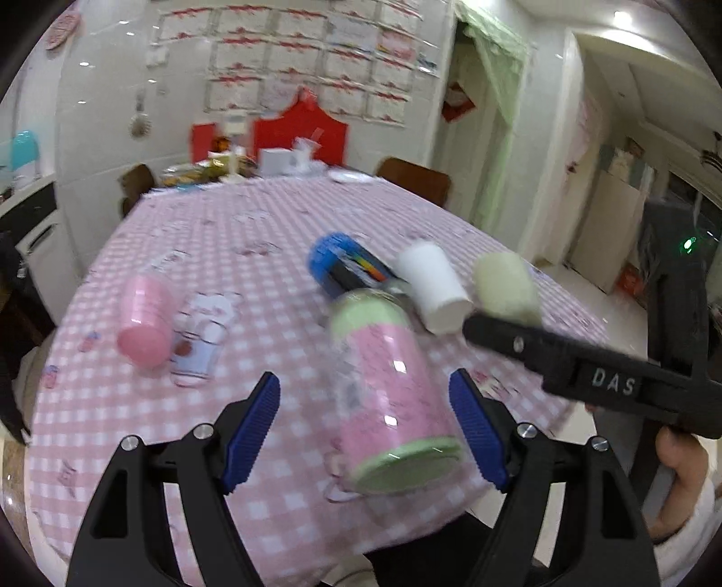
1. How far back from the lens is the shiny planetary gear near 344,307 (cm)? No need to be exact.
The camera can't see the shiny planetary gear from here.
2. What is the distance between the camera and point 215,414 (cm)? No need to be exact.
Estimated at 17 cm.
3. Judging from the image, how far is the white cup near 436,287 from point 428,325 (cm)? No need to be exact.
~4 cm
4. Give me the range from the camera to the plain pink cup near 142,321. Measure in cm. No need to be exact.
Maybe 17 cm.
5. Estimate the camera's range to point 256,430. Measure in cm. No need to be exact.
Roughly 8 cm from the viewpoint.
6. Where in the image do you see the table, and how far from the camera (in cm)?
226,235, 41 cm
